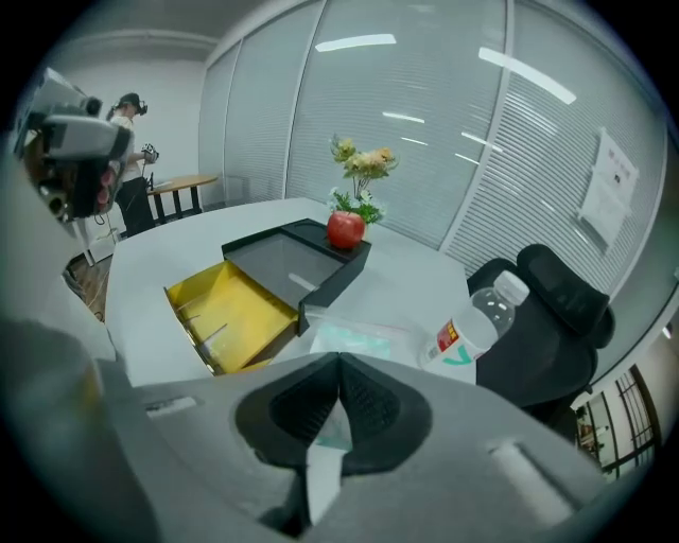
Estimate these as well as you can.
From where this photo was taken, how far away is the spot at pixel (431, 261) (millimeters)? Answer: 591 millimeters
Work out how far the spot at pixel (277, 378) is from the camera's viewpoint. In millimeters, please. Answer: 65 millimeters
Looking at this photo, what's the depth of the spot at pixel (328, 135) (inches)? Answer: 30.1 inches
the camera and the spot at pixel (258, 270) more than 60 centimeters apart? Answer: no
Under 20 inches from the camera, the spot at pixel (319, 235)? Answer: yes
